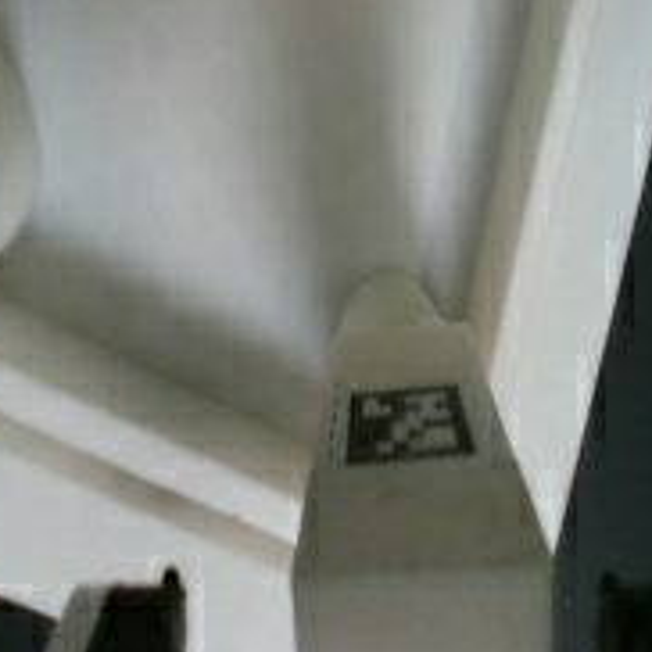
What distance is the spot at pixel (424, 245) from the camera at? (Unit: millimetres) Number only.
160
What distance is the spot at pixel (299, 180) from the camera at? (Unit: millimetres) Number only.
156
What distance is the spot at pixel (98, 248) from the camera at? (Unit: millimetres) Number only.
155
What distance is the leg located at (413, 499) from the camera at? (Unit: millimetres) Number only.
80
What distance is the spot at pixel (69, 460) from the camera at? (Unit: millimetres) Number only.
148
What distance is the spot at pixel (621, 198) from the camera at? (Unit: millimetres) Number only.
136
